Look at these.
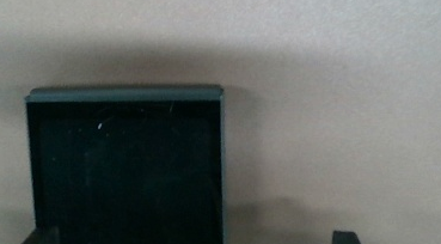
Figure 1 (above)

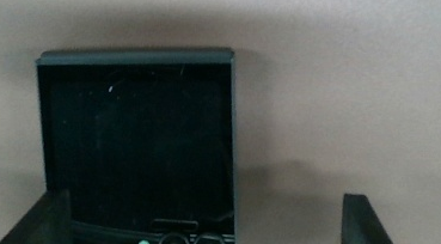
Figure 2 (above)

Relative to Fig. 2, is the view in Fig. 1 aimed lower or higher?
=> higher
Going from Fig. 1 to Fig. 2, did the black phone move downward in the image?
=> no
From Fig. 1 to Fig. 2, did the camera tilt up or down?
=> down
